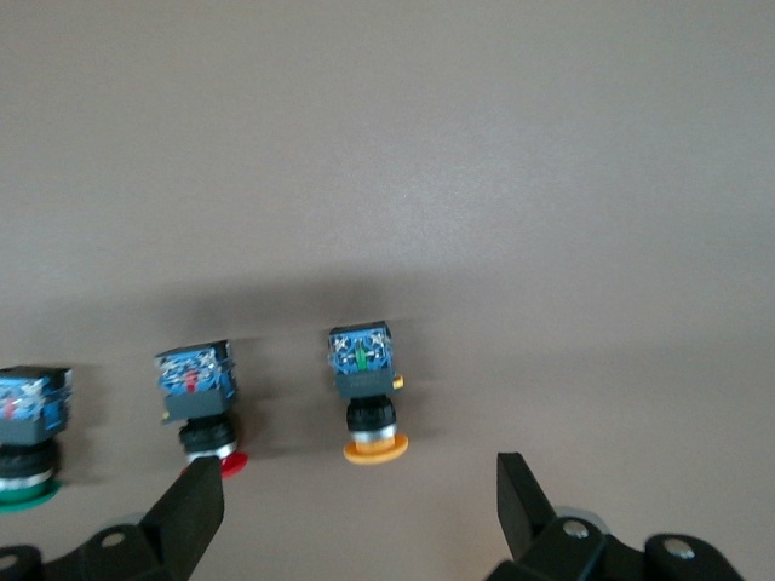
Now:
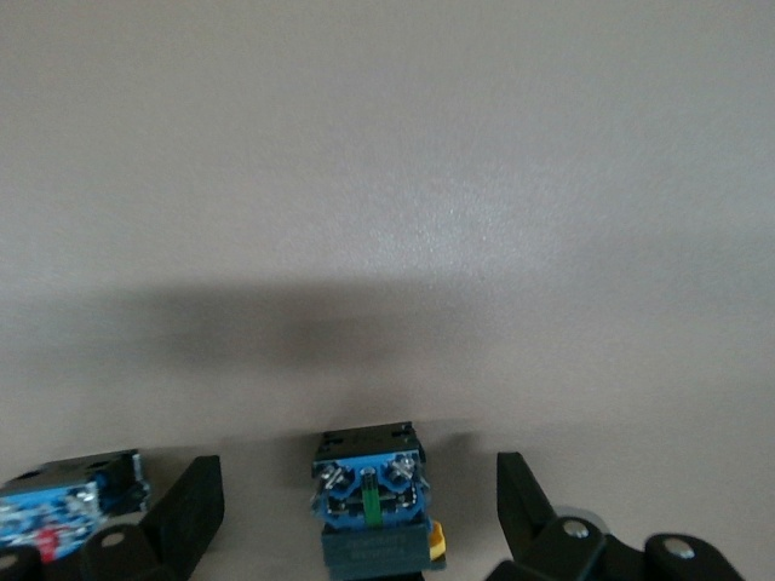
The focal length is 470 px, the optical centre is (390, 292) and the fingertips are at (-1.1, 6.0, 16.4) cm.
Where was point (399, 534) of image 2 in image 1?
[376, 373]
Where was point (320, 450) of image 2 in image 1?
[332, 331]
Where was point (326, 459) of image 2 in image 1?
[335, 334]
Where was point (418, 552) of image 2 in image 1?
[386, 384]
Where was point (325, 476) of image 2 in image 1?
[334, 343]
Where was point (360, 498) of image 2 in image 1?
[354, 354]
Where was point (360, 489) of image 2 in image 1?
[354, 350]
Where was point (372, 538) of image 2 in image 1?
[361, 375]
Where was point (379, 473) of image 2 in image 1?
[365, 342]
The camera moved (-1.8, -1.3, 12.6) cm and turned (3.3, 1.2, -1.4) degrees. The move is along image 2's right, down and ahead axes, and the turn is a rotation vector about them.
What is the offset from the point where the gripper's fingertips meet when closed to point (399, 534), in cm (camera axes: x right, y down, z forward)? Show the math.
Match in image 1: (376, 373)
Lens distortion: small
With the camera's turn undone = (376, 373) rotated by (-3.3, -1.2, 1.4) degrees = (364, 401)
Parallax in y = 401 - 534 = -133 px
Pixels from centre = 401 - 292 = 109 px
Depth = (focal length · move down - pixels from centre · move ahead) / parallax = (470 · (-1.3) - 109 · 12.6) / (-133) = (-611 - 1373.4) / (-133) = -1984.4 / (-133) = 14.9 cm
Right of the camera = (x - centre x) · depth / focal length = (399 - 390) · 14.9 / 470 = 0.3 cm
Down from the camera = (y - centre y) · depth / focal length = (534 - 292) · 14.9 / 470 = 7.7 cm
From the fingertips = (right, down, depth) - fingertips = (0.3, 7.7, 14.9) - (-1.1, 6.0, 16.4) = (1.4, 1.7, -1.5) cm
Between the fingers? maybe
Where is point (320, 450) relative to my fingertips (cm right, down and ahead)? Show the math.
Match in image 1: (332, 331)
Lens distortion: small
With the camera's turn undone = (332, 331) rotated by (-3.3, -1.2, 1.4) degrees = (320, 357)
Parallax in y = 357 - 450 = -93 px
Pixels from centre = 357 - 292 = 65 px
Depth = (focal length · move down - pixels from centre · move ahead) / parallax = (470 · (-1.3) - 65 · 12.6) / (-93) = (-611 - 819) / (-93) = -1430 / (-93) = 15.4 cm
Right of the camera = (x - centre x) · depth / focal length = (320 - 390) · 15.4 / 470 = -2.3 cm
Down from the camera = (y - centre y) · depth / focal length = (450 - 292) · 15.4 / 470 = 5.2 cm
From the fingertips = (right, down, depth) - fingertips = (-2.3, 5.2, 15.4) - (-1.1, 6.0, 16.4) = (-1.2, -0.8, -1.0) cm
Between the fingers? yes
